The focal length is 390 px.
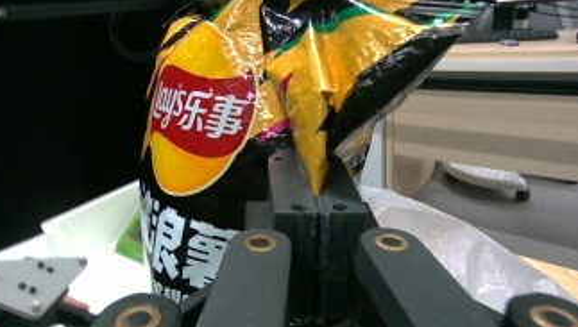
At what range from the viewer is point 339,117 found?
0.326ft

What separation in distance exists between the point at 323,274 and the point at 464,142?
1.521m

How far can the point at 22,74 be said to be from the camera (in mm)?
1210

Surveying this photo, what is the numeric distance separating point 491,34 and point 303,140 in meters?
1.714

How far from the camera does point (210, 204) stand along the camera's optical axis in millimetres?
138

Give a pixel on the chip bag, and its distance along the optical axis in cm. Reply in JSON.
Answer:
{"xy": [247, 120], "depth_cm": 12.7}

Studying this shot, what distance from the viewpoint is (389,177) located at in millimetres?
1671

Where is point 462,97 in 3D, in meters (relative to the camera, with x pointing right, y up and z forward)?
(0.611, 0.235, 1.399)

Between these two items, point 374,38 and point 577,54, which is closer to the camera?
point 374,38

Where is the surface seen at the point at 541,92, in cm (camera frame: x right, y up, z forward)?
(62.0, 17.7, 98.3)

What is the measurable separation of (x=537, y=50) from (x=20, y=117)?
1.685 m

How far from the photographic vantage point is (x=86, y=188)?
1.448 meters

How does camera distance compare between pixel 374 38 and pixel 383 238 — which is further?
pixel 374 38

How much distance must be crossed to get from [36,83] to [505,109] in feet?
5.171

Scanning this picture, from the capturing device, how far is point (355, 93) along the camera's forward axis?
96 millimetres

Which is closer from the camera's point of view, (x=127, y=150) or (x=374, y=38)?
(x=374, y=38)

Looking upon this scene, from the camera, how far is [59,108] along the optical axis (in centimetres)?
132.3

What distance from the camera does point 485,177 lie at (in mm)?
1839
